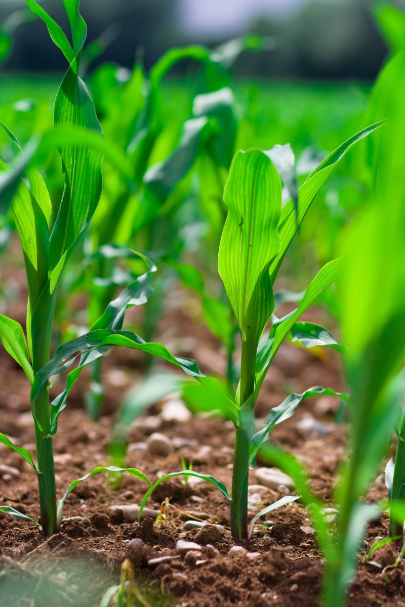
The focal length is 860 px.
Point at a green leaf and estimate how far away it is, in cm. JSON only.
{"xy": [75, 167], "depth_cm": 60.6}
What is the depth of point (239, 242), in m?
0.59
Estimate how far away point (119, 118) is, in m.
0.97
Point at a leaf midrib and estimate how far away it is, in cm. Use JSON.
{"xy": [250, 248], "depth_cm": 58.4}
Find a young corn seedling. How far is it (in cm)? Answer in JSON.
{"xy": [254, 301], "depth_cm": 59.8}
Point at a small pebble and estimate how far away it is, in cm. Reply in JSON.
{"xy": [133, 512], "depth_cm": 67.6}
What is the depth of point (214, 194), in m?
0.93
